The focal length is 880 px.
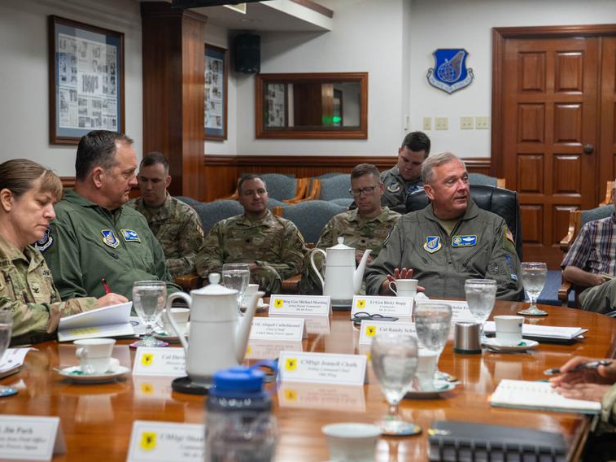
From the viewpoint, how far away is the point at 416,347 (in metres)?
1.38

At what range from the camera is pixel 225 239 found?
16.7ft

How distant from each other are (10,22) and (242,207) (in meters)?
2.02

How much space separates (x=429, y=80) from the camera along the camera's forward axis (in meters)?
8.76

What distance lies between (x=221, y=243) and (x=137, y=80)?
2.89m

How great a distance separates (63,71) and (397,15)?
3.48 meters

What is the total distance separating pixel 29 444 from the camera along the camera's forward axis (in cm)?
129

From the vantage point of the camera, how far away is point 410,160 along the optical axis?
5.37m

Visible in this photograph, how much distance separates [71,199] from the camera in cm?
326

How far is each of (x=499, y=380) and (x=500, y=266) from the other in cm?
167

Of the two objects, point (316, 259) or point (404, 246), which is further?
point (316, 259)

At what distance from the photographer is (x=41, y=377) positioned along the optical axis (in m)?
1.83

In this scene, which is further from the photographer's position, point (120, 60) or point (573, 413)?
point (120, 60)

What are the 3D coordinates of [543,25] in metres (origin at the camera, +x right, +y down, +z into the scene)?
(2.28, -1.98, 8.43)

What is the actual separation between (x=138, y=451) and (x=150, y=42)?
662cm

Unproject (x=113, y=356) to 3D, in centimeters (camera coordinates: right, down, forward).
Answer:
(-45, 29, 204)

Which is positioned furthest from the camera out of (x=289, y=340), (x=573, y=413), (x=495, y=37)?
(x=495, y=37)

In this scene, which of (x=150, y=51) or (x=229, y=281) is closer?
(x=229, y=281)

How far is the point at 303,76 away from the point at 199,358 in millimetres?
7557

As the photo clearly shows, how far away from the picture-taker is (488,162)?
28.2ft

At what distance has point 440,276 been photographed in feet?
11.4

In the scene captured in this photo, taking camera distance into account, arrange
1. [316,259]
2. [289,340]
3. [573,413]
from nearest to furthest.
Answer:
[573,413]
[289,340]
[316,259]

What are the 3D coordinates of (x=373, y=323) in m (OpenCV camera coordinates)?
(0.17, 0.23, 2.23)
